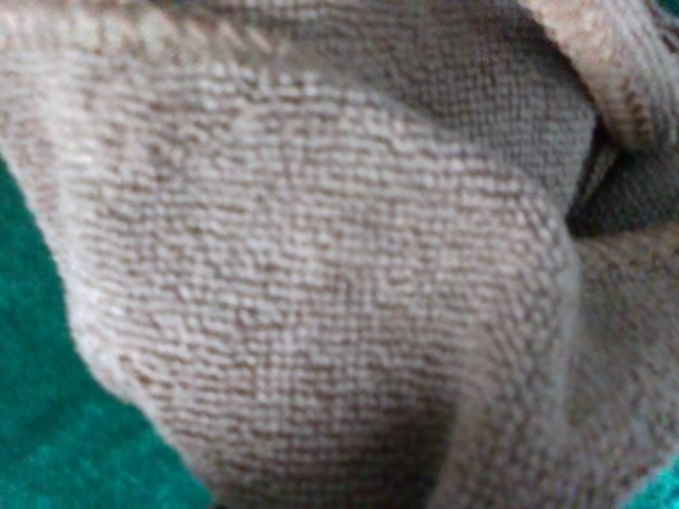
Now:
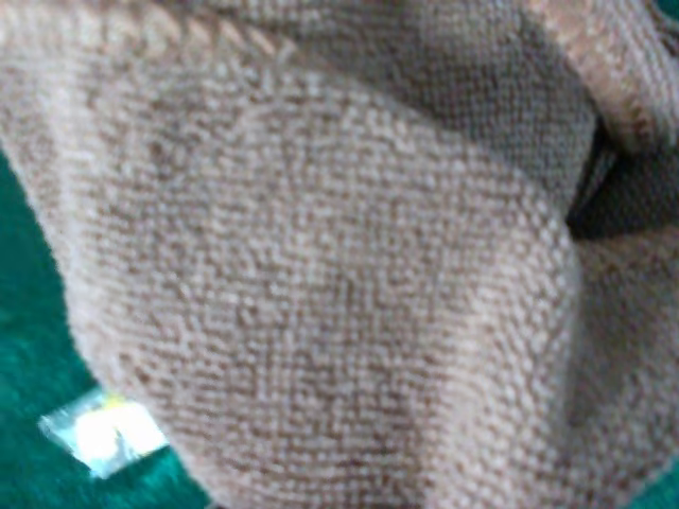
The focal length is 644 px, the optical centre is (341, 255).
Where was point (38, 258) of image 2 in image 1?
out of view
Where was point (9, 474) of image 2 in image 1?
out of view
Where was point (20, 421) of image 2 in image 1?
out of view
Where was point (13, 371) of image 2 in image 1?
out of view
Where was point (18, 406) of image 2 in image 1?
out of view
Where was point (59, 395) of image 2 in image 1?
out of view
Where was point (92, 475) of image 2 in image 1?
out of view
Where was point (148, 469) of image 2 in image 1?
out of view
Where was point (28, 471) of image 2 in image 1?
out of view
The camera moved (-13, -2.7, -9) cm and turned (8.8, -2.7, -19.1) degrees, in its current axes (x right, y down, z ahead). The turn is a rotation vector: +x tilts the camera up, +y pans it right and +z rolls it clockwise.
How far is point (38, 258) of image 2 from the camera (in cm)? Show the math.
Same point in image 1: out of view, so can't triangulate
Depth ≈ 36.9 cm
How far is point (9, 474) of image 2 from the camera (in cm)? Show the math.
Same point in image 1: out of view, so can't triangulate
Depth ≈ 42.3 cm
